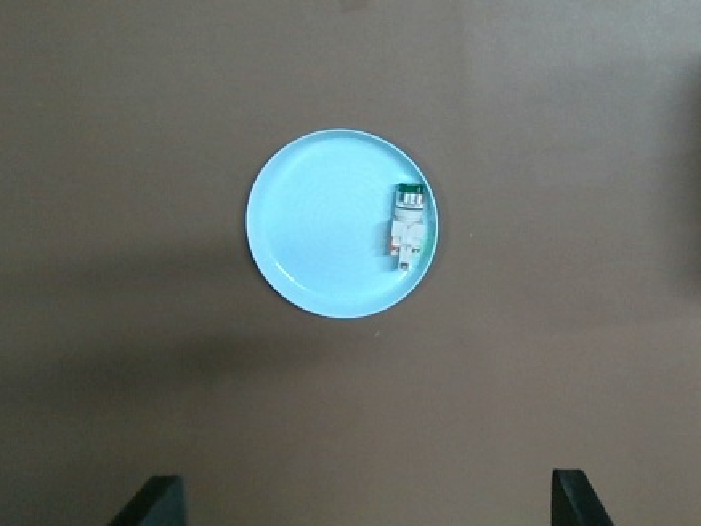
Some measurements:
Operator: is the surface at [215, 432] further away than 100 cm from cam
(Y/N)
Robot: N
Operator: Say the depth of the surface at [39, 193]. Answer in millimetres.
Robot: 642 mm
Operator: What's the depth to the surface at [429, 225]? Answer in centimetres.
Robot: 59.6 cm
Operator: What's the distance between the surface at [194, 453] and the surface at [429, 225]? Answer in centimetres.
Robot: 35.9 cm
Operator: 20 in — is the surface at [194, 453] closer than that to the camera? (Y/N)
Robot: N
